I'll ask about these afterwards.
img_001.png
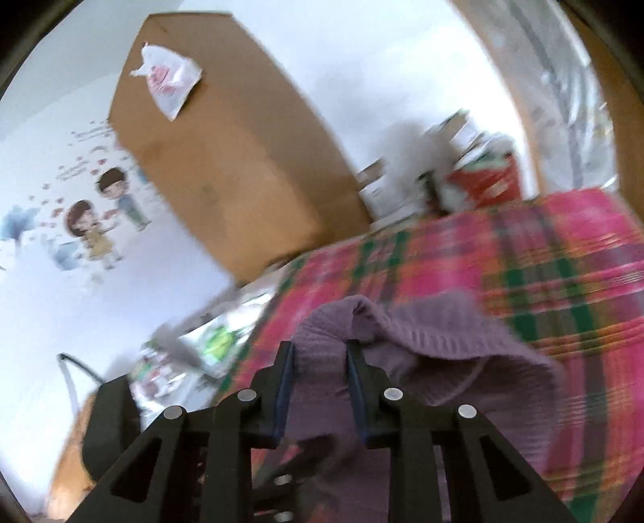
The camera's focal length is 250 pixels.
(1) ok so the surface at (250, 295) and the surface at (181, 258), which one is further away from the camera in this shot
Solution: the surface at (181, 258)
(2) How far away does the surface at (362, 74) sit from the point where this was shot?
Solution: 860 mm
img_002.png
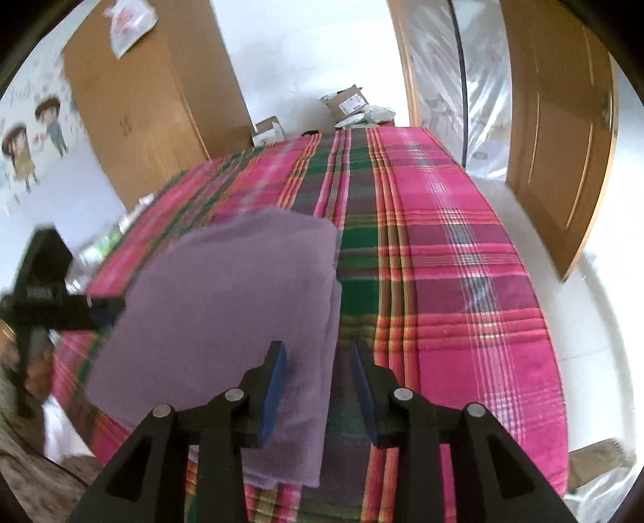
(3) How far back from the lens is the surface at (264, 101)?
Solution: 1183 mm
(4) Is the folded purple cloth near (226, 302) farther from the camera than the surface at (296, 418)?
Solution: yes
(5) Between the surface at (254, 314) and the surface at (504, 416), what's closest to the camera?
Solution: the surface at (504, 416)
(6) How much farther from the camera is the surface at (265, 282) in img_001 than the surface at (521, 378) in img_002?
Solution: 761 mm
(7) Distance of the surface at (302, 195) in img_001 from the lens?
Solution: 913 mm
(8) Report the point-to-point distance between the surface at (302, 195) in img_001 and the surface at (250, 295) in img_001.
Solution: 426 mm
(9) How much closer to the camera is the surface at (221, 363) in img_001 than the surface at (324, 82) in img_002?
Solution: 277 mm
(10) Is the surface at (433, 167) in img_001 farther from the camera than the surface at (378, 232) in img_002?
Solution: yes
